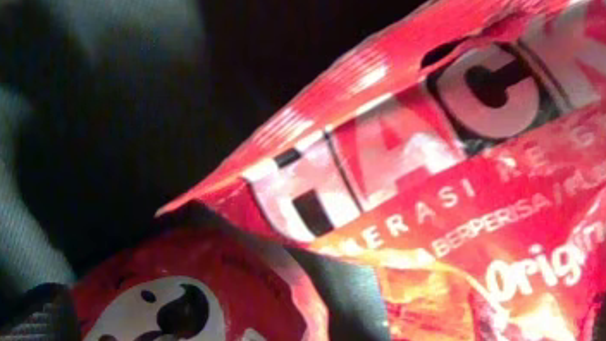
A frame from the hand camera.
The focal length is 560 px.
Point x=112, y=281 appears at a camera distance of 13 centimeters.
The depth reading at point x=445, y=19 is 8 centimeters.
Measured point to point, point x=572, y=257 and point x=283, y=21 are 7 centimeters apart.
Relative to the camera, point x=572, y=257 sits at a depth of 9 centimeters.
